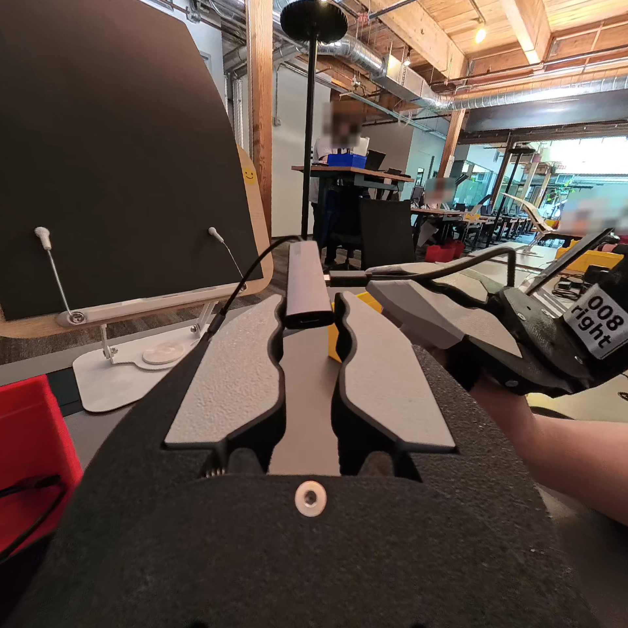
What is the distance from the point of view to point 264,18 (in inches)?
92.10

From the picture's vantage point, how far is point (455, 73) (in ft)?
15.566

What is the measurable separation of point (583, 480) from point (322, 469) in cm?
22.6

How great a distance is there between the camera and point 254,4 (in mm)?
2276

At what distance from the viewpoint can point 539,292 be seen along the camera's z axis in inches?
39.78

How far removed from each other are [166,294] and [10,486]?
0.224 meters

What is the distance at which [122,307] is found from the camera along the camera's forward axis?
0.292m

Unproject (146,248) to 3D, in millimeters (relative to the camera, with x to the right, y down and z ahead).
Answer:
(-205, -81, 322)

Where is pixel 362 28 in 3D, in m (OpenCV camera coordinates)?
(0.732, -4.329, 3.997)

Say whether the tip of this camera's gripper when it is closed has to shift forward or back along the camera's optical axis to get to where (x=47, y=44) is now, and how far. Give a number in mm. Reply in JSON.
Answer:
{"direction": "forward", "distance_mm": 141}

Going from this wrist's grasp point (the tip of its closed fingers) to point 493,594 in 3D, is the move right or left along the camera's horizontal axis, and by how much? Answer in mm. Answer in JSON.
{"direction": "right", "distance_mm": 28}

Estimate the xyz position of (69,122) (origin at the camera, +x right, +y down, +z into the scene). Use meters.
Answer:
(-0.263, -0.205, 0.283)

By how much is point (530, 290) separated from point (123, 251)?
795mm

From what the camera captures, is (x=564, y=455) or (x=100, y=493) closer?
(x=100, y=493)

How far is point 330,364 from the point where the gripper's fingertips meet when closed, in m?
0.346

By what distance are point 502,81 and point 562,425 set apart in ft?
21.739

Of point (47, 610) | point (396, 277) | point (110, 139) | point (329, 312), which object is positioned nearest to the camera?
point (47, 610)

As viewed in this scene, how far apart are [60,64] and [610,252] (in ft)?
7.487

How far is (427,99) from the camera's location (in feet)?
15.834

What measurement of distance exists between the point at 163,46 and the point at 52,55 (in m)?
0.153

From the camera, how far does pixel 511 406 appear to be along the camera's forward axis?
18.1 centimetres

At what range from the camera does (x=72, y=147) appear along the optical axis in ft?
0.926

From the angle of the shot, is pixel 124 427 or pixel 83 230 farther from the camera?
pixel 83 230

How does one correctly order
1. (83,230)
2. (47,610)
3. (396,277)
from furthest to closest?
(83,230)
(396,277)
(47,610)

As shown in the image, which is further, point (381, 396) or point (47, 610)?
point (381, 396)

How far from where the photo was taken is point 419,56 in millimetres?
4667

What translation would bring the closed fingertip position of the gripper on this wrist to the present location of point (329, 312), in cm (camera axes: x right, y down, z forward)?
(0.8, 0.8, -2.9)
